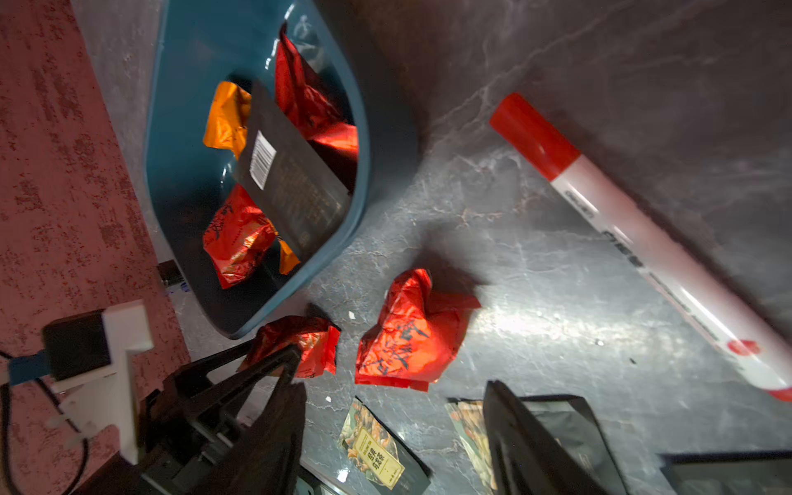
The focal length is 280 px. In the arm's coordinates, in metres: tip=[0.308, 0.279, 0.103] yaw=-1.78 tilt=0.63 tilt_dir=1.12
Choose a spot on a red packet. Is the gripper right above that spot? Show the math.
Red packet: at (408, 349)
Where the gripper would land: (473, 302)
Gap right in the picture ≈ -0.025 m
Gap up in the picture ≈ -0.024 m
Picture right, in the arm's axes = (cos(yaw), sin(yaw)) = (cos(-1.78), sin(-1.78)) = (-0.208, -0.978)
Picture up, in the arm's axes = (-sin(yaw), cos(yaw)) = (0.978, -0.208)
Move = gap right · picture right + gap up · picture up = -0.025 · (-0.208, -0.978) + (-0.024) · (0.978, -0.208) = (-0.018, 0.029) m
Target = tip + move = (0.308, 0.279) + (-0.018, 0.029) = (0.290, 0.308) m
Length of the move = √((-0.018)² + 0.029²) = 0.034 m
Lined up (within 0.02 m)? 0.034 ≥ 0.02, so no
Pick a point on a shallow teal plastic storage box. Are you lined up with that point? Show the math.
Shallow teal plastic storage box: at (218, 36)
Where the gripper would land: (473, 302)
Gap right in the picture ≈ -0.169 m
Gap up in the picture ≈ 0.138 m
Picture right, in the arm's axes = (cos(yaw), sin(yaw)) = (cos(-1.78), sin(-1.78)) = (-0.208, -0.978)
Picture up, in the arm's axes = (-sin(yaw), cos(yaw)) = (0.978, -0.208)
Move = gap right · picture right + gap up · picture up = -0.169 · (-0.208, -0.978) + 0.138 · (0.978, -0.208) = (0.170, 0.137) m
Target = tip + move = (0.308, 0.279) + (0.170, 0.137) = (0.478, 0.416) m
Length of the move = √(0.170² + 0.137²) = 0.218 m
Lined up (within 0.02 m)? 0.218 ≥ 0.02, so no
